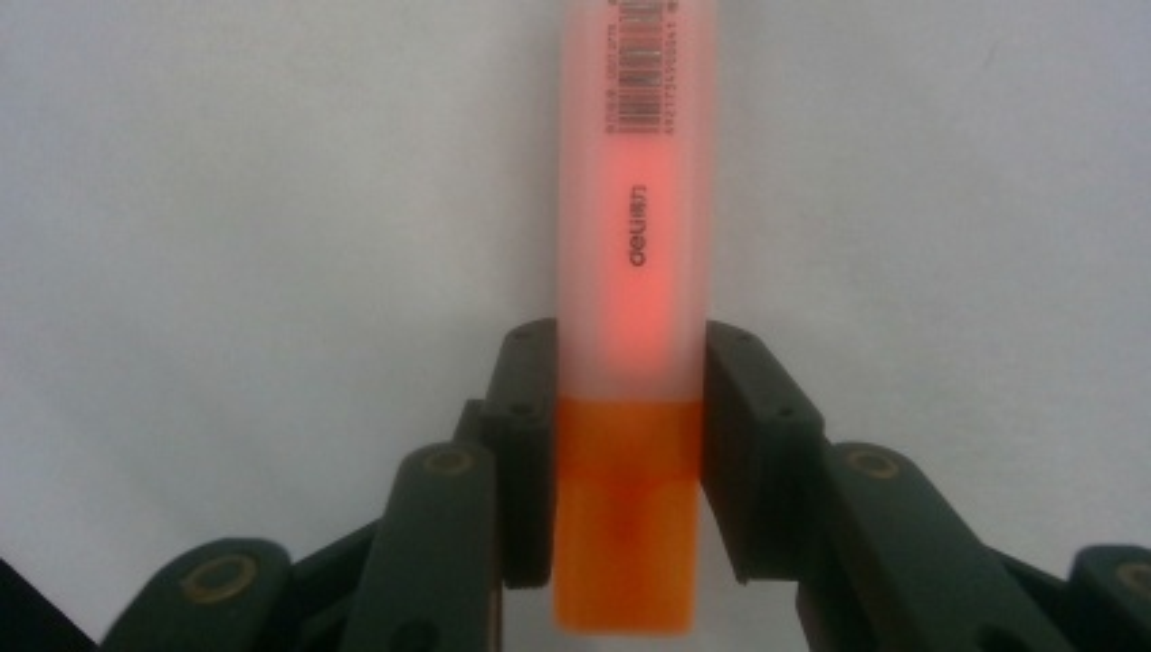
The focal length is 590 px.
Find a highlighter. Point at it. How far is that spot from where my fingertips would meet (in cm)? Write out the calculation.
Where the fingertips would meet: pixel (621, 360), depth ~ 11.2 cm
Highlighter: pixel (636, 139), depth ~ 7.7 cm
Ahead = object depth - fingertip depth = 7.7 - 11.2 = -3.5 cm
Right of the fingertips ~ -0.1 cm
Down from the fingertips ~ -3.1 cm
Straight-line distance = sqrt(ahead**2 + right**2 + down**2) = sqrt((-3.5)**2 + (-0.1)**2 + (-3.1)**2) = 4.7 cm
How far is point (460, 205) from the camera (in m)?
0.12
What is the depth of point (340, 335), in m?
0.12
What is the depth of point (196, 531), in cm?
11.9
